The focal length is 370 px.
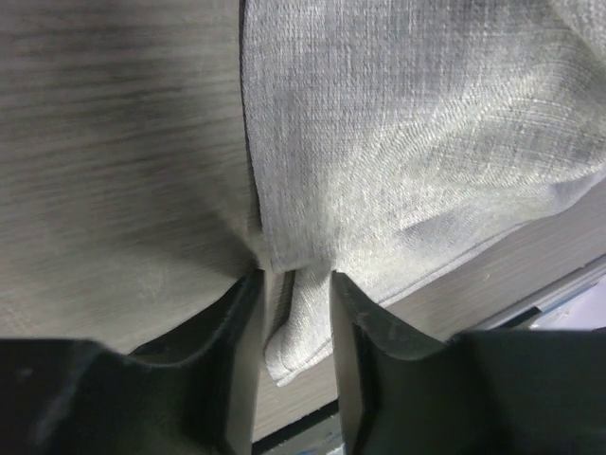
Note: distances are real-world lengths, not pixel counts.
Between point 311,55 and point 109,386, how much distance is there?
8.7cm

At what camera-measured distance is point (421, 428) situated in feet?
0.177

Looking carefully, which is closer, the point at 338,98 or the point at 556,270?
the point at 338,98

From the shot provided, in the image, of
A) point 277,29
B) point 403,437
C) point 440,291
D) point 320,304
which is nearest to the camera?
point 403,437

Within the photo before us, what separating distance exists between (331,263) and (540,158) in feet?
0.292

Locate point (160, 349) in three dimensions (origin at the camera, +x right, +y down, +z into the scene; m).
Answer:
(-0.027, 0.022, 0.069)

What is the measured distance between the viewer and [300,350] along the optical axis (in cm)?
20.0

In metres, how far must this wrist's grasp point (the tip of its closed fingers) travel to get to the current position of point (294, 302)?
0.029

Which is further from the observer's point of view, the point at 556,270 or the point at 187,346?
the point at 556,270

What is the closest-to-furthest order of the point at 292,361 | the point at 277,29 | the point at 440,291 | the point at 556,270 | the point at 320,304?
the point at 277,29
the point at 320,304
the point at 292,361
the point at 440,291
the point at 556,270

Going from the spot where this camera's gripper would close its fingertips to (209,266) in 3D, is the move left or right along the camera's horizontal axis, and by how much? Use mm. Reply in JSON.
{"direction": "left", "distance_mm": 30}

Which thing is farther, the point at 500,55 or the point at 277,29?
the point at 500,55

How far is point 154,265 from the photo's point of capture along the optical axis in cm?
12.0

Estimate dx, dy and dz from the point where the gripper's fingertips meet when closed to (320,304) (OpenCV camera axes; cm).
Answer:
(1.1, 1.9, 3.3)

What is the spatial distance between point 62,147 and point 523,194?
225 mm

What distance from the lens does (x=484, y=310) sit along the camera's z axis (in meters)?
0.367

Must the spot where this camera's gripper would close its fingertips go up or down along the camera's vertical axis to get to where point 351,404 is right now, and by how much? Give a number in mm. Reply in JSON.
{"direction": "down", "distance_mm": 29}

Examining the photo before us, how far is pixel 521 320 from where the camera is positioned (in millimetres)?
466

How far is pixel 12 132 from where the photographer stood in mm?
77

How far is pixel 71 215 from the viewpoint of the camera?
3.76 inches

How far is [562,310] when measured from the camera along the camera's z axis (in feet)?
1.932

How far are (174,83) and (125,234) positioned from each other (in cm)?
4.6

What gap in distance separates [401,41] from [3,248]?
0.118 metres

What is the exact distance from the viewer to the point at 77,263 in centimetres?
10.5

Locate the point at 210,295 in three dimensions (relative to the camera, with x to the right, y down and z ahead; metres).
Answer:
(-0.036, 0.025, 0.143)

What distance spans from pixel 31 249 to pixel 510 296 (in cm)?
41.2

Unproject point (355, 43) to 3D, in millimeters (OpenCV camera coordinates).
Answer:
(14, -50, 99)
